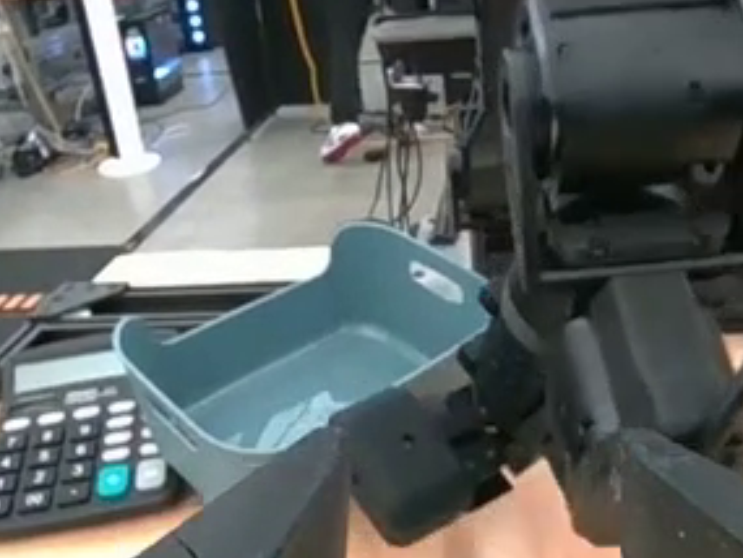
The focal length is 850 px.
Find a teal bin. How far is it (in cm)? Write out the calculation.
Position in the image: (246, 381)
Endpoints: (147, 418), (481, 276)
Size in the image = √((481 − 147)² + (418 − 276)²) = 363 px
Actual size ≈ 20.3 cm
Depth = focal length × actual size / size in the image = 850 × 20.3 / 363 = 47.5 cm
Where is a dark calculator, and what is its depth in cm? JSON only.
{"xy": [79, 473], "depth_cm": 48.1}
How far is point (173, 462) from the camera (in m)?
0.443
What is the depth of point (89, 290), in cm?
70.5
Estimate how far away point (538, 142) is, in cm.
24.4
